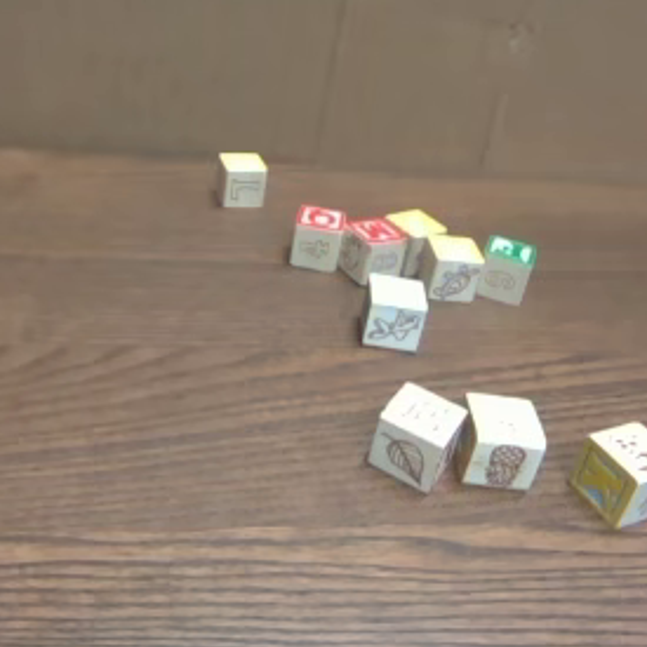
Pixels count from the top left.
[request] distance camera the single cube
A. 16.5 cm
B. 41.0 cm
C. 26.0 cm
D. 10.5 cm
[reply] B. 41.0 cm
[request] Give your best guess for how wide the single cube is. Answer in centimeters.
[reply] 3.2 cm
